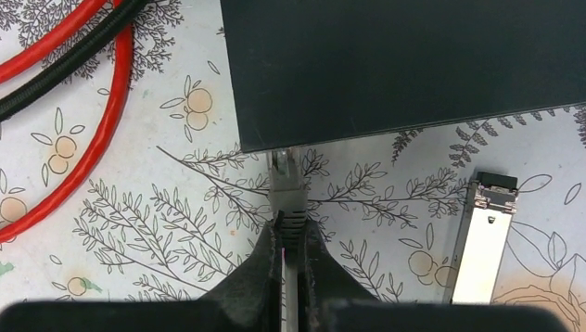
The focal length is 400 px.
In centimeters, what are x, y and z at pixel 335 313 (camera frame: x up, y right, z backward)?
(-1.3, 0.4, -3.5)

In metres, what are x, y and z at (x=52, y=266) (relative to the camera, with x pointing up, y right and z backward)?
(-0.043, -0.102, -0.167)

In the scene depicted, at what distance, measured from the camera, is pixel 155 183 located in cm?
16.1

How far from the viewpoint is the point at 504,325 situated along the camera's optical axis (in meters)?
0.03

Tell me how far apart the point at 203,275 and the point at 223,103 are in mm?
69

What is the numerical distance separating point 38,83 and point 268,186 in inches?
3.88

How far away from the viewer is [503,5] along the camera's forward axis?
0.12m

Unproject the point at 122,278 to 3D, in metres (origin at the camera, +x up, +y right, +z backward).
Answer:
(-0.047, -0.070, -0.163)

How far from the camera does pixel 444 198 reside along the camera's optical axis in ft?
0.48

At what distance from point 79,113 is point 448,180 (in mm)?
149

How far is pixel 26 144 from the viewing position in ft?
0.55

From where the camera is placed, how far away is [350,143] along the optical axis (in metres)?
0.15

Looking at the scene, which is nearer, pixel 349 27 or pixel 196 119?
pixel 349 27

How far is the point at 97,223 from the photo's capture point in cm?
16.5

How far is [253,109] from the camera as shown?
5.22 inches

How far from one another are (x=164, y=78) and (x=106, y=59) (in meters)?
0.03

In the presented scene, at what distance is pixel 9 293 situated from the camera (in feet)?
0.56

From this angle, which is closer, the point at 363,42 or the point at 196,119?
the point at 363,42

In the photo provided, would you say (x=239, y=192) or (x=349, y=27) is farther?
(x=239, y=192)

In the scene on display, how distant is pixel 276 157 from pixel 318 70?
36 mm
